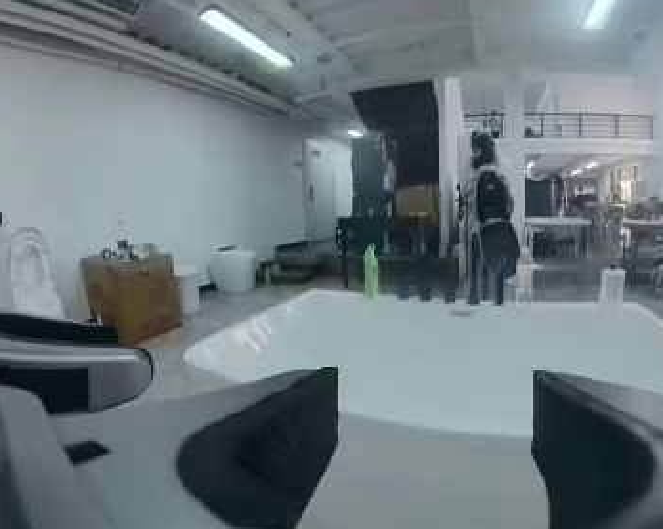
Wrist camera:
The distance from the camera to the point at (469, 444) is 47 cm.
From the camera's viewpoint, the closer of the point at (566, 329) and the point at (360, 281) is the point at (566, 329).
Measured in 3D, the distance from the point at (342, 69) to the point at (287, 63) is 83 cm.
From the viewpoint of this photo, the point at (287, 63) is 275 cm away.
